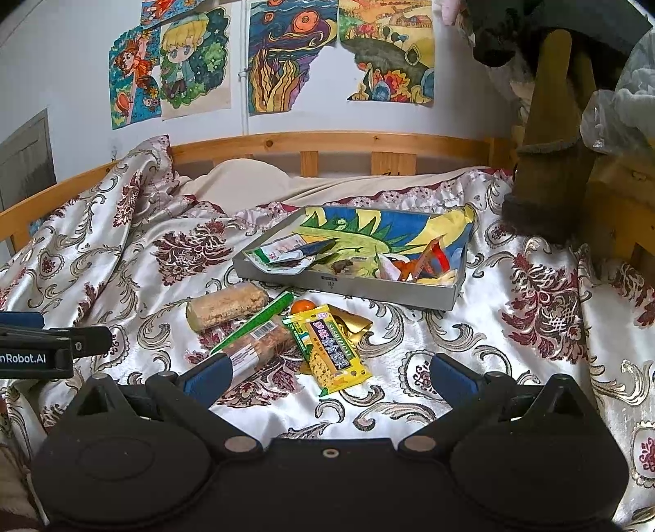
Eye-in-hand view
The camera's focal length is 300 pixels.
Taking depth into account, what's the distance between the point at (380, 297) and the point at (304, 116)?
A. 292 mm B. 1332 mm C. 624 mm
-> C
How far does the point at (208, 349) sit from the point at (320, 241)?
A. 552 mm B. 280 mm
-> B
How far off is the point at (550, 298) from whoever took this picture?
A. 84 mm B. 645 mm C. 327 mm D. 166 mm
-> C
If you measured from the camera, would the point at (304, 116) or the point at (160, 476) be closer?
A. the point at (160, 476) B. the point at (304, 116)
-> A
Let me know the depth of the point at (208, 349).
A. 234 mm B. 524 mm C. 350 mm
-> C
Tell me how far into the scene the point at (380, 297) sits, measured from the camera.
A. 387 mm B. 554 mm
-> A
